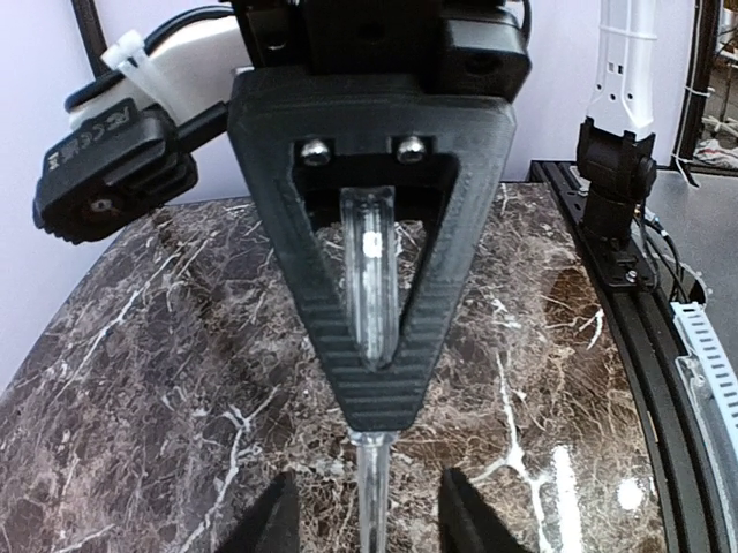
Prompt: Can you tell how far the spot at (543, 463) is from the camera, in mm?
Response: 248 mm, roughly.

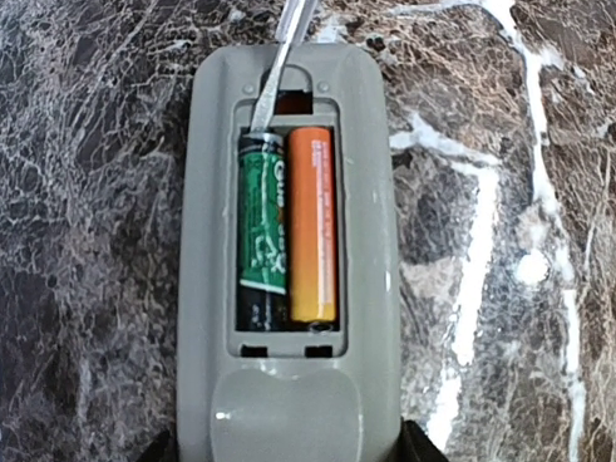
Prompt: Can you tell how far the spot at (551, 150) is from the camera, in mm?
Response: 119 mm, roughly.

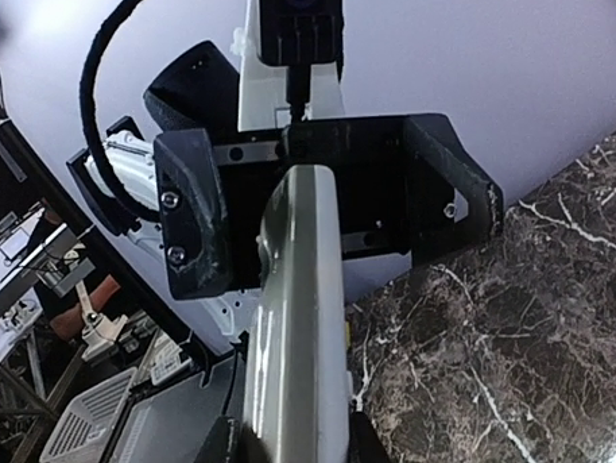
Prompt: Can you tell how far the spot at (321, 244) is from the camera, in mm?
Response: 113 mm, roughly.

